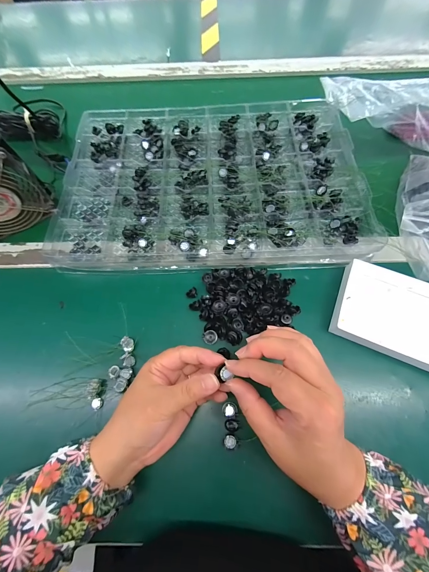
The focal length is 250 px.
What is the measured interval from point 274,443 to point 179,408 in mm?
76

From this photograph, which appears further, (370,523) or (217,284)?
(217,284)

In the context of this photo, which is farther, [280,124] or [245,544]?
[280,124]

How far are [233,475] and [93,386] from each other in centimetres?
18.0

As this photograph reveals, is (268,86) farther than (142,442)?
Yes

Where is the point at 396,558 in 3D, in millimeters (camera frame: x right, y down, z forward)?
(132, 198, 179)

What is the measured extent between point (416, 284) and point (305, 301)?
143 millimetres

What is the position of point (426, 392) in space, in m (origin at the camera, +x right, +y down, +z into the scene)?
(0.241, 0.122, 0.284)

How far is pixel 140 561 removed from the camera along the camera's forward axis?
0.213 meters

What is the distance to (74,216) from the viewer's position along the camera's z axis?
364mm

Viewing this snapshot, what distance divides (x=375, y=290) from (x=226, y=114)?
382mm

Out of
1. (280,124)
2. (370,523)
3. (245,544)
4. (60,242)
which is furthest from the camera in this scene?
(280,124)

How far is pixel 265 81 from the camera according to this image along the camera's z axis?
53.8 centimetres

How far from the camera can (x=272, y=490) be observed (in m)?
0.247

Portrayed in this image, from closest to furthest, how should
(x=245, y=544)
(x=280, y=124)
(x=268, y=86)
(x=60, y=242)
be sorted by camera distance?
1. (x=245, y=544)
2. (x=60, y=242)
3. (x=280, y=124)
4. (x=268, y=86)

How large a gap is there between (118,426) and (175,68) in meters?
0.671

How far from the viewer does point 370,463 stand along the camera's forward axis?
0.204m

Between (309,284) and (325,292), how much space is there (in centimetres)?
2.3

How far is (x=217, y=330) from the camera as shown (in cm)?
30.5

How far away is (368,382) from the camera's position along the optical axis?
0.288 metres

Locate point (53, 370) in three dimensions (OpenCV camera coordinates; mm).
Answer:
(-196, 103, 297)

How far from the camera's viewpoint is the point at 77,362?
0.971ft

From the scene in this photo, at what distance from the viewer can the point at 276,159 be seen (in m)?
0.411
